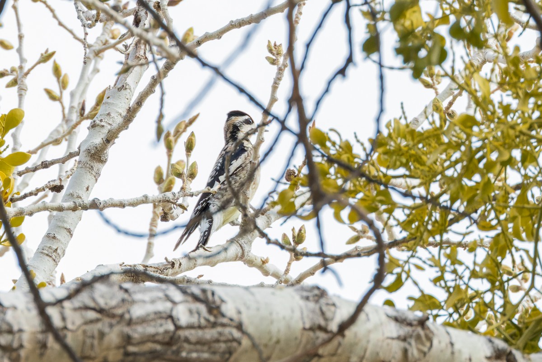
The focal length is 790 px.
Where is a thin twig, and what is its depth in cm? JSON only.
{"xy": [46, 187], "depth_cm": 102.0}
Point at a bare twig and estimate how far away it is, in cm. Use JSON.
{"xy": [102, 203], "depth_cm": 96.8}
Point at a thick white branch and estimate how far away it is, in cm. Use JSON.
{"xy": [87, 167], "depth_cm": 107.5}
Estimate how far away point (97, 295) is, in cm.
60.0
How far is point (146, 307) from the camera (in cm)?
60.1
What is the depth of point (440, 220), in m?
0.701
